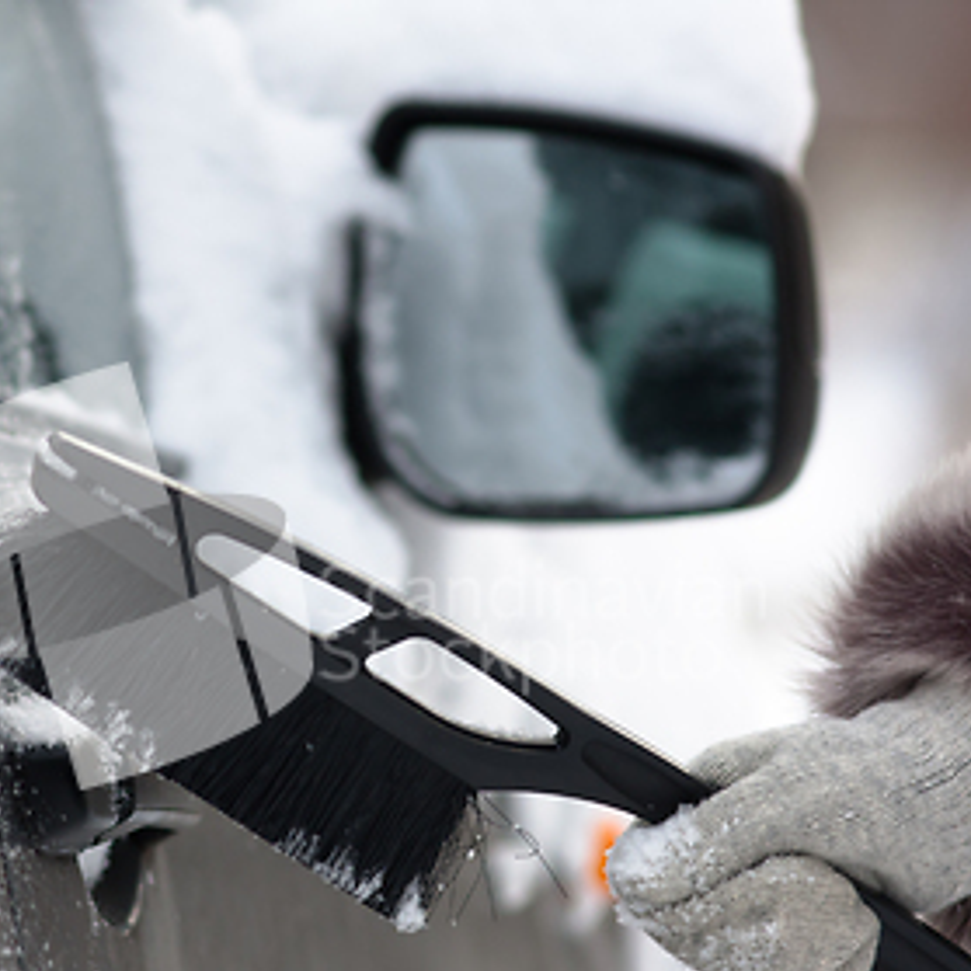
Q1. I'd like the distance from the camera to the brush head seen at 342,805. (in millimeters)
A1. Close to 725 mm.

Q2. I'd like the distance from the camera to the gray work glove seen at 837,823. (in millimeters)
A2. Close to 774 mm.

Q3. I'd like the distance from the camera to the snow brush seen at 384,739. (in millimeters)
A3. Close to 726 mm.

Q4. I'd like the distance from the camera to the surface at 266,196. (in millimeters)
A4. Close to 1074 mm.

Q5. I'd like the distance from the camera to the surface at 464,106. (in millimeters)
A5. Close to 1115 mm.

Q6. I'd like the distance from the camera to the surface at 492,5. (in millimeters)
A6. Close to 1110 mm.

